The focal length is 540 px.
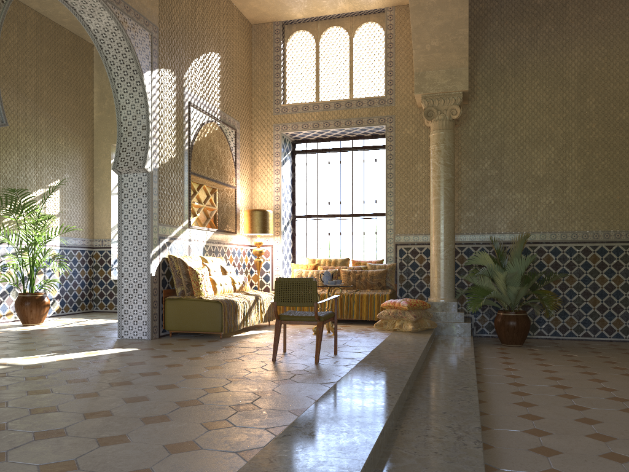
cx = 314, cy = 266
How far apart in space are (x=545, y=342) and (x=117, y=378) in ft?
31.4

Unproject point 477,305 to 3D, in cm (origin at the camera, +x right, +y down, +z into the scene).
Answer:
(332, 80, 1107)

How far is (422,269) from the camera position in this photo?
13.7 meters

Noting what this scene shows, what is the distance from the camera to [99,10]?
8973 millimetres

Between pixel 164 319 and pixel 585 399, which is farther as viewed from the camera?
pixel 164 319

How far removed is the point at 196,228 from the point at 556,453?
8658mm

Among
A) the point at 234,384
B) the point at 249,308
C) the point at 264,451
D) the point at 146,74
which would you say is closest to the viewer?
the point at 264,451

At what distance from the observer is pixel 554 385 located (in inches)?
313

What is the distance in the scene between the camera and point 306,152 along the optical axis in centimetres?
1548

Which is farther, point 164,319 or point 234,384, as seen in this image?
point 164,319

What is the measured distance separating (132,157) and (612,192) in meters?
10.5

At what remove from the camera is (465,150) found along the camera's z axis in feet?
43.9

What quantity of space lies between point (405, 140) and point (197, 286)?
670 centimetres

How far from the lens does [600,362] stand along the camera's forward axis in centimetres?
976

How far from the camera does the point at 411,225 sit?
13.7 m

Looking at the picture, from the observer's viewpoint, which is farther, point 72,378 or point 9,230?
point 9,230

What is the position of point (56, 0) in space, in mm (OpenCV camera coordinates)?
(-6407, -6612, 13522)

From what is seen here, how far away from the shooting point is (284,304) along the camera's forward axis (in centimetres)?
785

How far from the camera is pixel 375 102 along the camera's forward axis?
13974mm

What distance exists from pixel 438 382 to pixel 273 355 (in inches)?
93.0

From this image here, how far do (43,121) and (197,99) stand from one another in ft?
17.1

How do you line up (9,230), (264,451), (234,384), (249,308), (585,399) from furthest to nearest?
(9,230), (249,308), (585,399), (234,384), (264,451)

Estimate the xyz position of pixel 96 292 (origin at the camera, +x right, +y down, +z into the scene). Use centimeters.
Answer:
(-652, 77, 1624)
